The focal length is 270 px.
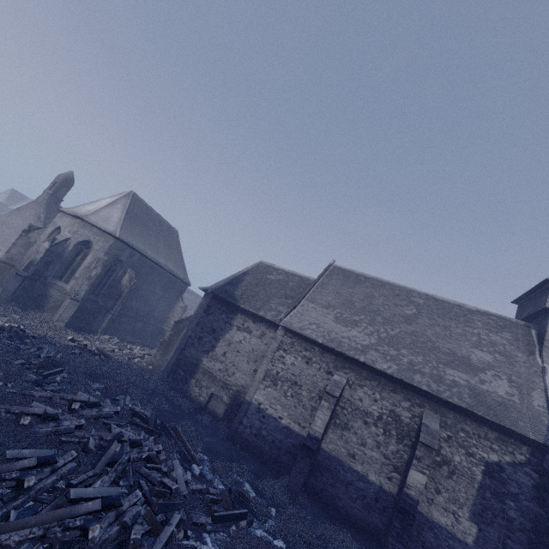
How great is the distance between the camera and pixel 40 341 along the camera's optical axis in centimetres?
1484

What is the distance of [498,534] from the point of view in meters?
10.6

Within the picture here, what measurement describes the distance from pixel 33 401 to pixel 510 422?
58.9 feet

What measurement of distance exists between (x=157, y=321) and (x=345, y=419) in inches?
830

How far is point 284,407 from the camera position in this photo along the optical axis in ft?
48.8

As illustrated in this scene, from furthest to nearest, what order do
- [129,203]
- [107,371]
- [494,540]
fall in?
[129,203]
[107,371]
[494,540]

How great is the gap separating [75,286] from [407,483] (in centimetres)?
2342

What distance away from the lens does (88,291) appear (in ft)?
69.3

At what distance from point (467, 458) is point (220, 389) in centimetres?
1286

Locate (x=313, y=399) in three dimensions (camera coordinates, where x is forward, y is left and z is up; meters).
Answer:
(14.59, -2.07, -6.63)

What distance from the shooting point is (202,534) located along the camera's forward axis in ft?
24.7

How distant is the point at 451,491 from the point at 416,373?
15.3 ft

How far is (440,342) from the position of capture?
15281 millimetres

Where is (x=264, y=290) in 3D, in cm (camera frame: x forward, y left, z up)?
(2020, 73, -117)

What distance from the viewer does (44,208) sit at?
29562 millimetres

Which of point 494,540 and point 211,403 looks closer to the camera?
point 494,540

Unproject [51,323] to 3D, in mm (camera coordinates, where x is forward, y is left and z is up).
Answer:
(18375, 14901, -3302)

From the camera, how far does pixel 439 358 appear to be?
14.5 metres

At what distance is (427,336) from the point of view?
15.6 metres

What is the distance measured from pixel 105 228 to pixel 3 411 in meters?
16.6

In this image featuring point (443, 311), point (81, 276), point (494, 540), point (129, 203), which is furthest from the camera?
point (129, 203)

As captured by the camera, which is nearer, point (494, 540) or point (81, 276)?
point (494, 540)

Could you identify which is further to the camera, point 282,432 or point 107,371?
point 107,371
